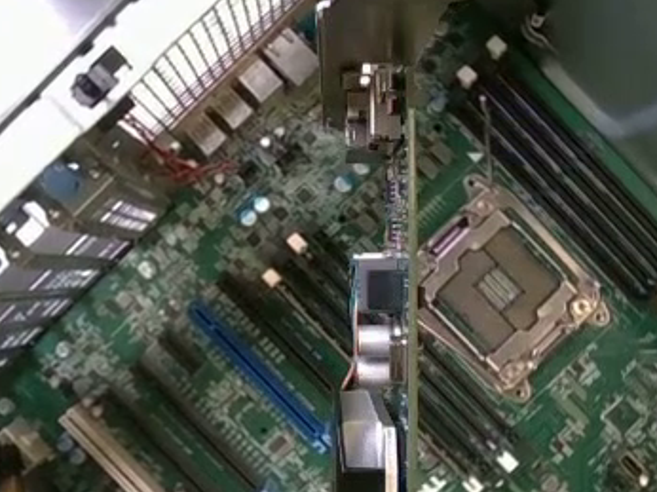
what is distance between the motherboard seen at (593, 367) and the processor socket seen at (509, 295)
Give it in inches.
2.2
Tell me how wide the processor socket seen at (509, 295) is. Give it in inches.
3.2
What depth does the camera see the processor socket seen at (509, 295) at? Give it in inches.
14.8
